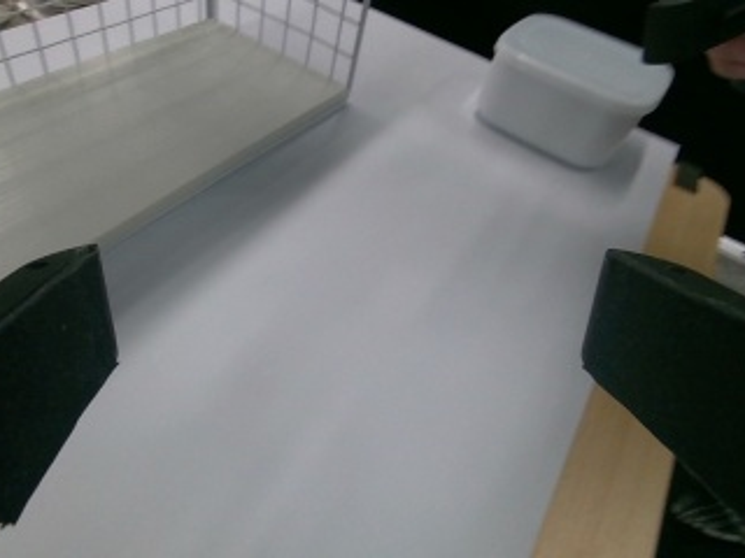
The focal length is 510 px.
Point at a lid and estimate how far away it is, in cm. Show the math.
Position in the image: (569, 52)
Edges: (513, 28), (662, 93)
Span in the image = sqrt((662 - 513)^2 + (93 - 28)^2) = 163 px
Real span ≈ 12.1 cm
Depth = focal length * real span / span in the image = 510 * 12.1 / 163 = 37.9 cm
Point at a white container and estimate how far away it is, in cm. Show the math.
Position in the image: (573, 87)
Edges: (493, 55), (637, 121)
Span in the image = sqrt((637 - 493)^2 + (121 - 55)^2) = 158 px
Real span ≈ 11.5 cm
Depth = focal length * real span / span in the image = 510 * 11.5 / 158 = 37.1 cm
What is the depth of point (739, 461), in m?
0.066
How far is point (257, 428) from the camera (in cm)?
22.4
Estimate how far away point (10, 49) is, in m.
0.376
